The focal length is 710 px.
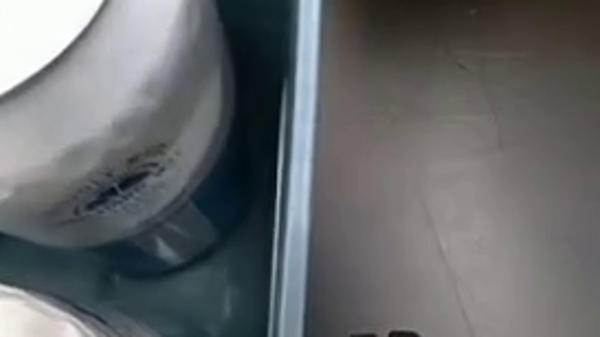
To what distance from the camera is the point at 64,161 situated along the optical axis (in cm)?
11.5

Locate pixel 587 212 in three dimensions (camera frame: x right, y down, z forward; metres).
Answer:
(0.084, 0.013, 0.206)

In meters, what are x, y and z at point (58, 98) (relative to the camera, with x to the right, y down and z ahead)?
(-0.036, -0.010, 0.108)

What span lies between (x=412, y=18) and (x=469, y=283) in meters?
0.08

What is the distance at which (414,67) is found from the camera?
221 millimetres

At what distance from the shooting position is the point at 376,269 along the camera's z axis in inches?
8.09

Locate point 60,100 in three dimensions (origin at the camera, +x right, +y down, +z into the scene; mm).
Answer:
(-36, -10, 108)

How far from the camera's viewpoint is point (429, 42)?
0.22 m

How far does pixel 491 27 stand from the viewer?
222 millimetres

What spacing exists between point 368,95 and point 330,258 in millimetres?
51

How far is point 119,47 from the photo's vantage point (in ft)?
0.36

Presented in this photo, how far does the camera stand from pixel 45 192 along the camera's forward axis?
0.12 meters

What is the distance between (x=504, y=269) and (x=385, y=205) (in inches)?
1.53

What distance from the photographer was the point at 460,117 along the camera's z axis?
0.22 metres

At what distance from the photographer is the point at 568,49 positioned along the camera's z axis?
0.719ft

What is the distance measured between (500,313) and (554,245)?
0.03 meters
